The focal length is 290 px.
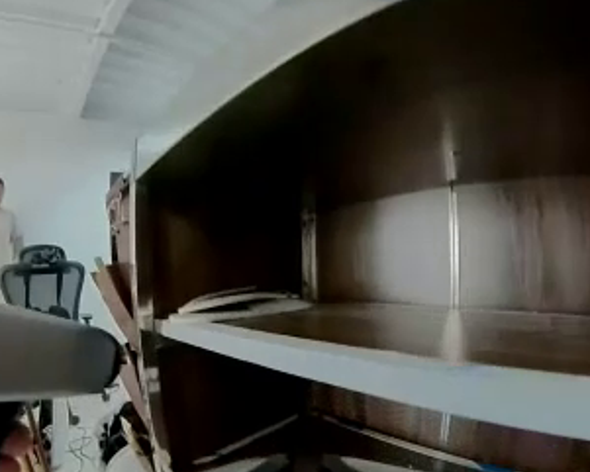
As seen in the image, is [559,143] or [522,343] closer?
[522,343]

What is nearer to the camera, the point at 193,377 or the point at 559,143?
the point at 559,143

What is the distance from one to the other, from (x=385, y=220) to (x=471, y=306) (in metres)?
0.249

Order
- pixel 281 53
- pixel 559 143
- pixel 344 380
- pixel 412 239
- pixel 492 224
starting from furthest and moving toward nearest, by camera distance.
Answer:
1. pixel 412 239
2. pixel 492 224
3. pixel 559 143
4. pixel 281 53
5. pixel 344 380

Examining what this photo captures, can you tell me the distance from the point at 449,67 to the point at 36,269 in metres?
2.006

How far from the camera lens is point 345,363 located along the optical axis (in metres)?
0.189

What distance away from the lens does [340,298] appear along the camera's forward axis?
680mm

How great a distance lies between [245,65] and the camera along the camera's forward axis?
0.862ft

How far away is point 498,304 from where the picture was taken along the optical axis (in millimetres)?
440

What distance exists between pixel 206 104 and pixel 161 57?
2901 millimetres

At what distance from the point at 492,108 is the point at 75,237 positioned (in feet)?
11.063

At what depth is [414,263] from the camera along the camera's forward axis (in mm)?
563

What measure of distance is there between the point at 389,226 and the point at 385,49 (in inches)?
17.16

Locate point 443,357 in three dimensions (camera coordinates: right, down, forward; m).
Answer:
(0.098, 0.075, 0.166)

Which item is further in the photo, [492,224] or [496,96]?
[492,224]

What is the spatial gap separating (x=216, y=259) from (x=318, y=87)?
39.3cm

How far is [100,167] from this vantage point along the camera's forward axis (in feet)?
9.700

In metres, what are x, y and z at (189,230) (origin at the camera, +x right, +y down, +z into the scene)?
(-0.193, -0.015, 0.535)

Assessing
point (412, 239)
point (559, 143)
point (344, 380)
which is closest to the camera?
point (344, 380)

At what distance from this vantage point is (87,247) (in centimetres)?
271.5

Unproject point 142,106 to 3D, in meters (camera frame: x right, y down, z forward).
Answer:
(-1.707, -1.533, 3.200)

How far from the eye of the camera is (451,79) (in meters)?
0.242

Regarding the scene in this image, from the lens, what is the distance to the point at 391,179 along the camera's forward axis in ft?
1.701
